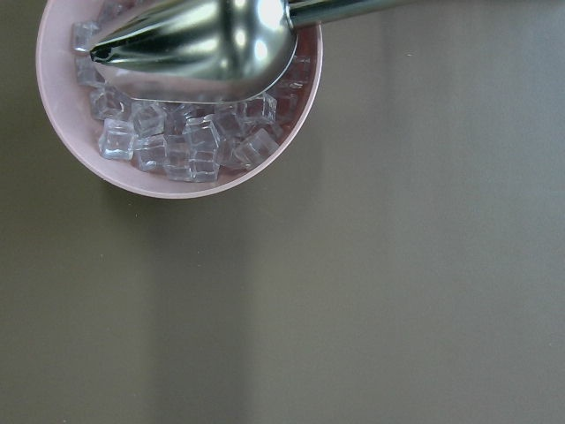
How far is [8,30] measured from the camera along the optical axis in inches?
15.33

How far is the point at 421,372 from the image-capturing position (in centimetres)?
36.8

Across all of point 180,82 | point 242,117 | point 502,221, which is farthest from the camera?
point 502,221

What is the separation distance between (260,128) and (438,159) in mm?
168

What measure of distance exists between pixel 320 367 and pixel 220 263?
0.13 meters

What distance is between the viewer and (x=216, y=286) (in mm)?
378

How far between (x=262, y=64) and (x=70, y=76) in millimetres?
155

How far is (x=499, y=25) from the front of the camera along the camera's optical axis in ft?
1.22

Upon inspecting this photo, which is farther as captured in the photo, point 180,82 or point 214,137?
point 214,137

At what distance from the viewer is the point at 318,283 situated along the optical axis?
1.226 ft

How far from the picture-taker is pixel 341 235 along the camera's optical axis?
37.3 cm

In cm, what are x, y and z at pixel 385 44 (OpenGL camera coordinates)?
(9.3, 15.2, -37.4)

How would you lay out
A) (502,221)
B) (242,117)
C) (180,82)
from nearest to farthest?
(180,82)
(242,117)
(502,221)

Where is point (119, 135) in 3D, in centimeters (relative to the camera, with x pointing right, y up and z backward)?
(-12.7, 5.8, -31.6)

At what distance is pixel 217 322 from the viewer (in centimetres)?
37.7

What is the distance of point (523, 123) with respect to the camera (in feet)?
1.21

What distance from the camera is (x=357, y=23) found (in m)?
0.38

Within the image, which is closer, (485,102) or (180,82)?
(180,82)

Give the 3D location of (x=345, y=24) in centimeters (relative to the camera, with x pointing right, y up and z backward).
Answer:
(5.7, 17.2, -37.6)

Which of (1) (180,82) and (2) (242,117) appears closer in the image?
(1) (180,82)

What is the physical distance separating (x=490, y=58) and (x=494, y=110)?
0.157 ft

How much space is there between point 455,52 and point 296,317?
282 millimetres

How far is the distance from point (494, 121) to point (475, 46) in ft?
0.23
